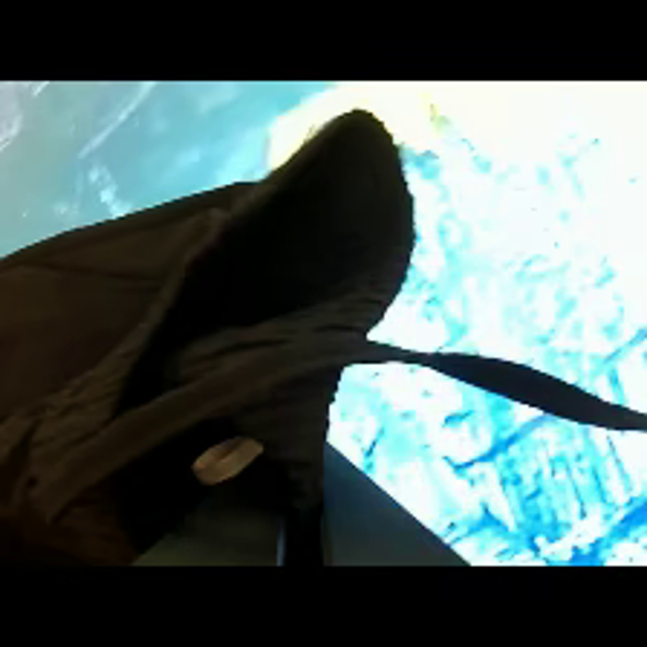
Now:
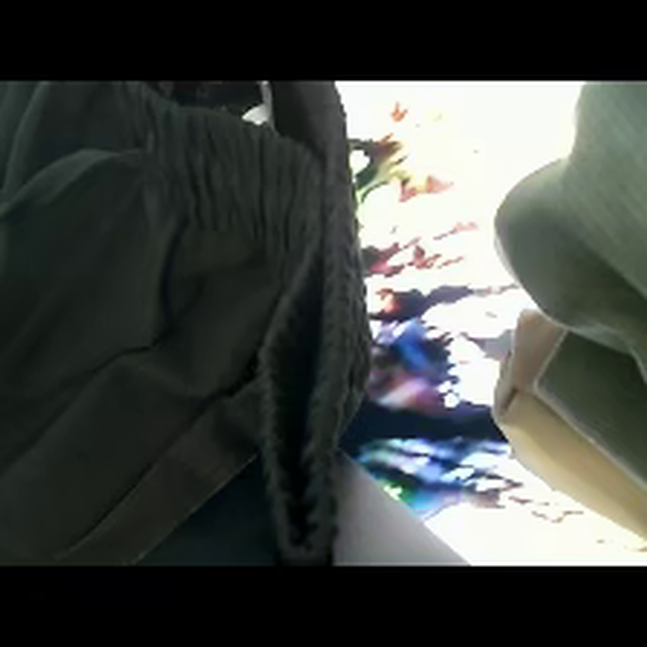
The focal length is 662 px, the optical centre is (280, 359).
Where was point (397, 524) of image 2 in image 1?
on the gripper
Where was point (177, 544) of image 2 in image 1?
on the gripper
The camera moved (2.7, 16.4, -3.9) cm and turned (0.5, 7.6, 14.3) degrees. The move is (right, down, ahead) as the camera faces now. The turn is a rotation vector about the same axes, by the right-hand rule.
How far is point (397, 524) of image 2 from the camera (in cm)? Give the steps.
In image 1: it moves with the camera, so can't triangulate
Depth ≈ 11.8 cm
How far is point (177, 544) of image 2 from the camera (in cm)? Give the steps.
In image 1: it moves with the camera, so can't triangulate
Depth ≈ 10.6 cm
